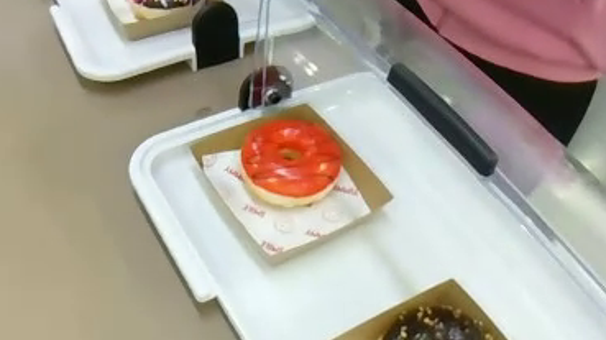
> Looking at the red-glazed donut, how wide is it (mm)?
87 mm
